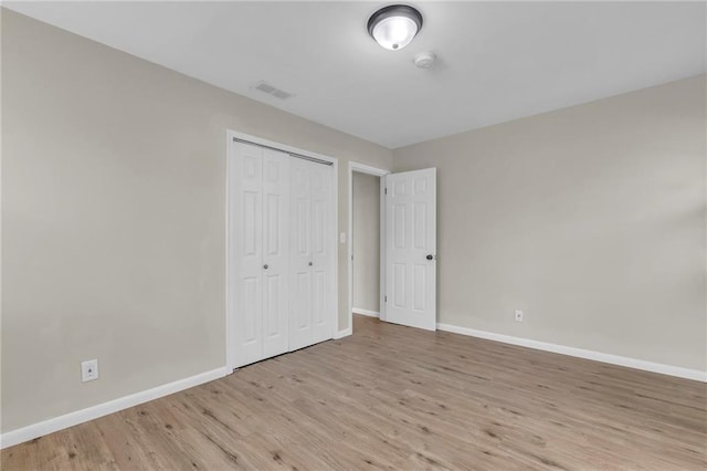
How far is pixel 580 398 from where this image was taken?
95.7 inches

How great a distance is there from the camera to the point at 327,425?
2.08m

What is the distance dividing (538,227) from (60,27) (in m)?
4.35

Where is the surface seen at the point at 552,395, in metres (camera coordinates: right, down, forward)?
(1.52, 1.22, 2.48)

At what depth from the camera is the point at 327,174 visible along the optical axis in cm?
386

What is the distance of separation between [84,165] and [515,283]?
4.08 m

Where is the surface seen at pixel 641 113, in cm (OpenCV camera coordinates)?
(264, -112, 298)

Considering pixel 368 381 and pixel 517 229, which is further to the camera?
pixel 517 229

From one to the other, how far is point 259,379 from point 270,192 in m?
1.73

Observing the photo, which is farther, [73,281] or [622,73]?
[622,73]

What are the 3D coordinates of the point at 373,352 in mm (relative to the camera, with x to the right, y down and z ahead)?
(216, 1234, 3441)

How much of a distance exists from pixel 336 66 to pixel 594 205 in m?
2.80

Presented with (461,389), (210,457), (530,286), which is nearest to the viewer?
(210,457)

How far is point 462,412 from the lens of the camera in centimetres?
222

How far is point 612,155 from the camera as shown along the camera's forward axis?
3125mm

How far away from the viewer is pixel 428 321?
4.27m

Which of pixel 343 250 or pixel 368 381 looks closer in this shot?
pixel 368 381

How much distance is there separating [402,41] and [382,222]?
2925 mm

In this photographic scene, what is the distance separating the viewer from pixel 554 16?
1975 mm

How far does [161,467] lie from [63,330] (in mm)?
1105

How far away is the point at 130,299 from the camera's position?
2.35 m

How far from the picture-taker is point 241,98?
9.91ft

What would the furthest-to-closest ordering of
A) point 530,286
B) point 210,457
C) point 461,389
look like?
point 530,286 → point 461,389 → point 210,457
